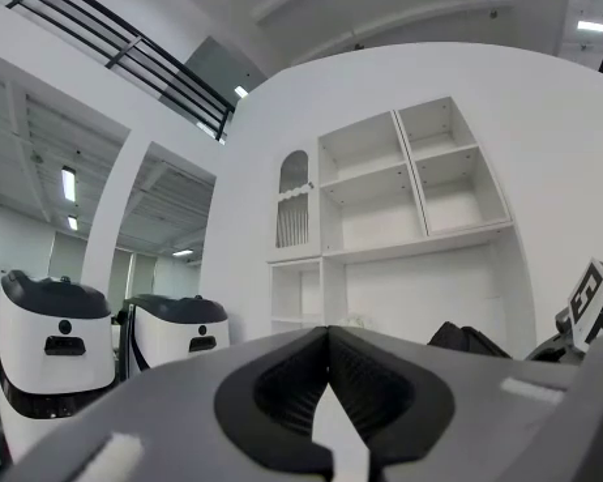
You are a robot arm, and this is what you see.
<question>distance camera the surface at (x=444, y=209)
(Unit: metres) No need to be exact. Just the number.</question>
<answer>0.74</answer>
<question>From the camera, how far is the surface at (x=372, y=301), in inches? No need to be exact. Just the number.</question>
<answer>34</answer>
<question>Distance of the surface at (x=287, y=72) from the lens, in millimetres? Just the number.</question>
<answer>2027</answer>
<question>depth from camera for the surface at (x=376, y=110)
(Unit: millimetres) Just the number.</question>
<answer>1089</answer>
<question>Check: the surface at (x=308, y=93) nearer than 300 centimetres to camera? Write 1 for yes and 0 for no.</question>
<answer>1</answer>
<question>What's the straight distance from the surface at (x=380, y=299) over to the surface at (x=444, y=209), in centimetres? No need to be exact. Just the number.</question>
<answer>51</answer>
